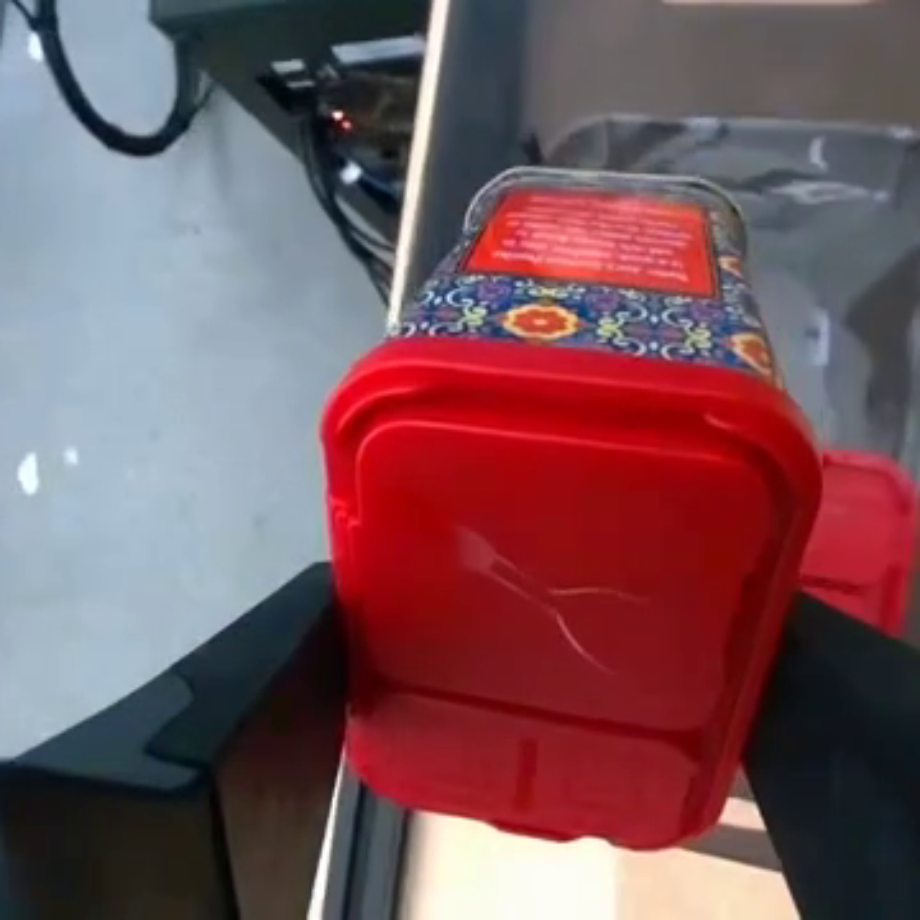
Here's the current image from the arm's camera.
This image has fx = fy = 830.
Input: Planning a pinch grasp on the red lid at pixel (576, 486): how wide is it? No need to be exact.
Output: 4 cm
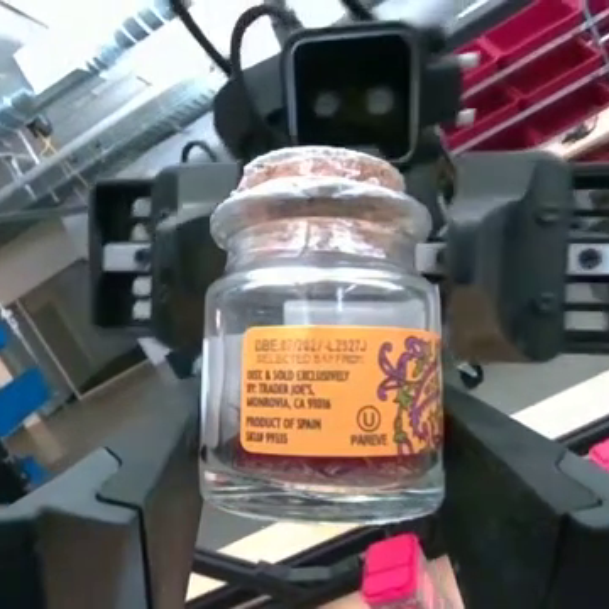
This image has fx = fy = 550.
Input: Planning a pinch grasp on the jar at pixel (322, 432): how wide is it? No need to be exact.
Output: 4 cm
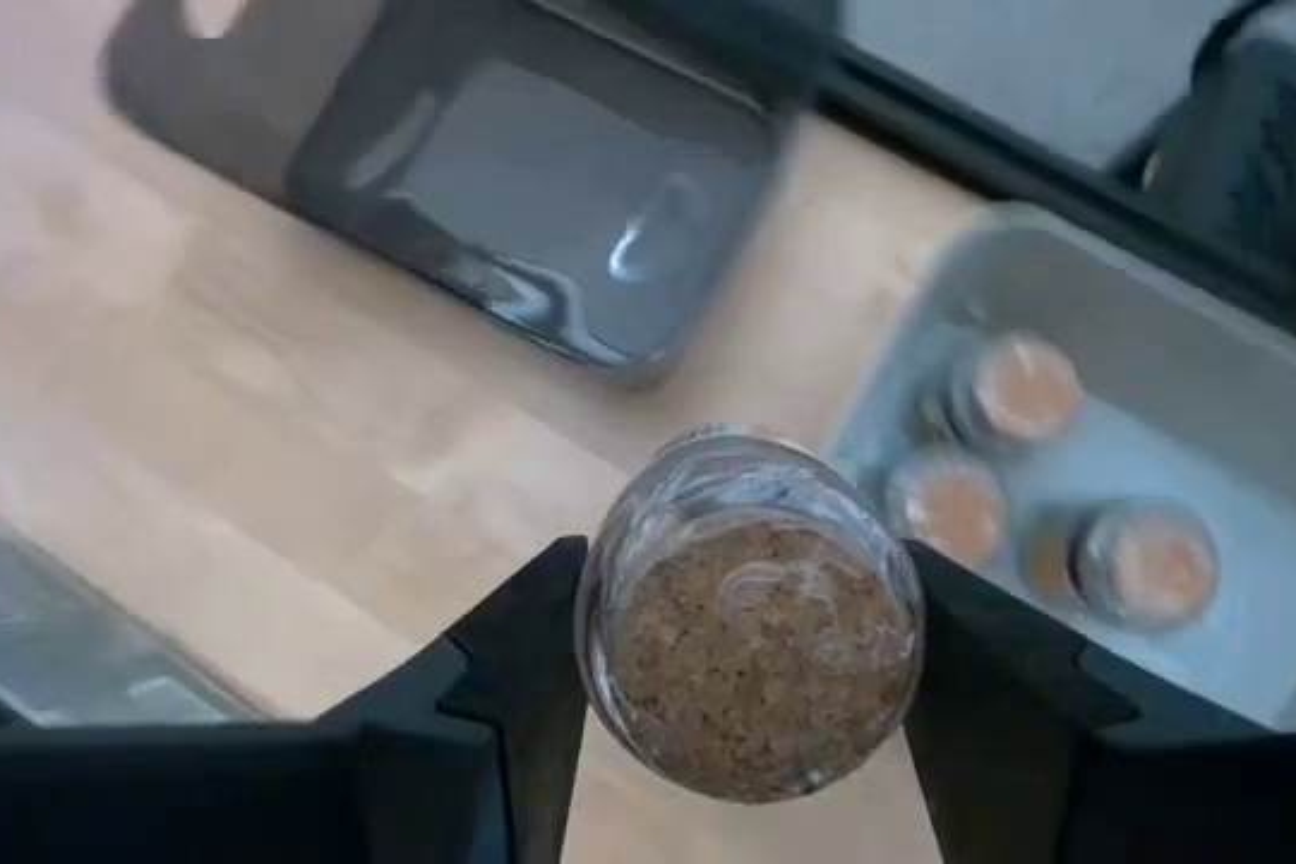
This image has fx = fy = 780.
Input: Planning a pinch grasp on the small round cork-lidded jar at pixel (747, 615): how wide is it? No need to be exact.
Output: 4 cm
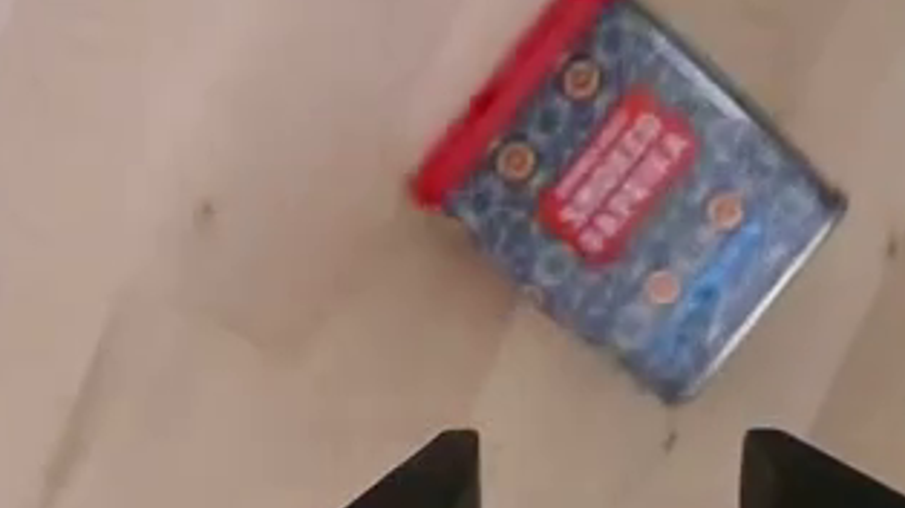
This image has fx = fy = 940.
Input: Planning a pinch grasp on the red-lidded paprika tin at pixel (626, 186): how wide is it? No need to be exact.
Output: 8 cm
